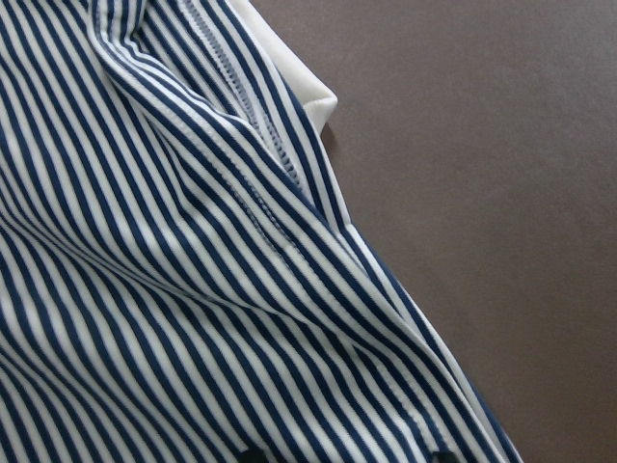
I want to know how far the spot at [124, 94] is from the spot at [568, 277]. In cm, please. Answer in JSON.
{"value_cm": 18.5}
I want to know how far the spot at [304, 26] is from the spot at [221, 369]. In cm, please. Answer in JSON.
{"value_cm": 15.2}
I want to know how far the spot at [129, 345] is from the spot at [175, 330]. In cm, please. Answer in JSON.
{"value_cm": 1.6}
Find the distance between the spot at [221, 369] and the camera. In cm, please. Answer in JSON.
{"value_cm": 15.4}
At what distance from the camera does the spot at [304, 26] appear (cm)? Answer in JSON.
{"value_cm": 20.4}
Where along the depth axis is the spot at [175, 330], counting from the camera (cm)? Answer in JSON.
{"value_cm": 16.0}
